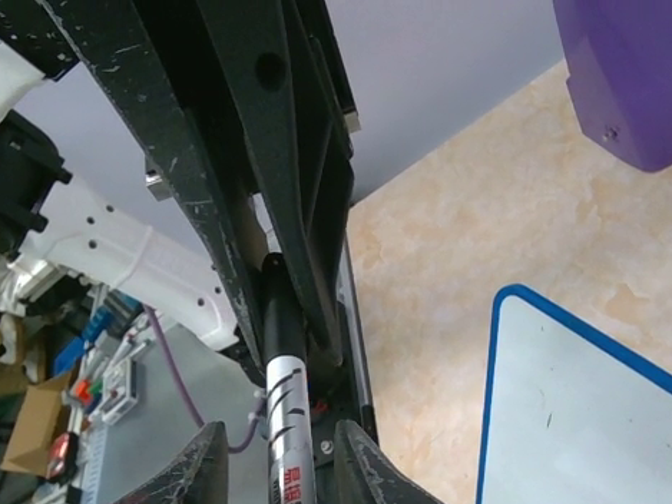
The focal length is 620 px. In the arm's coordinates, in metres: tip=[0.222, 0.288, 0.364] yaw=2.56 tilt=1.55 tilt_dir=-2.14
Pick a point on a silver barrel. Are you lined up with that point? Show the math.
Silver barrel: pixel (297, 473)
Where the gripper would land if lowered straight down: (283, 431)
Offset right in the picture ≈ 0.007 m
Offset up in the picture ≈ -0.014 m
Picture right, in the arm's axes = (cos(yaw), sin(yaw)) = (cos(2.56), sin(2.56)) = (-0.836, 0.549)
Picture up, in the arm's axes = (-sin(yaw), cos(yaw)) = (-0.549, -0.836)
Move = offset right · picture right + offset up · picture up = 0.007 · (-0.836, 0.549) + (-0.014) · (-0.549, -0.836) = (0.002, 0.016) m
Target = tip + move = (0.222, 0.288) + (0.002, 0.016) = (0.224, 0.304) m
Distance to move = √(0.002² + 0.016²) = 0.016 m
Lined up (within 0.02 m)? 0.016 < 0.02, so yes
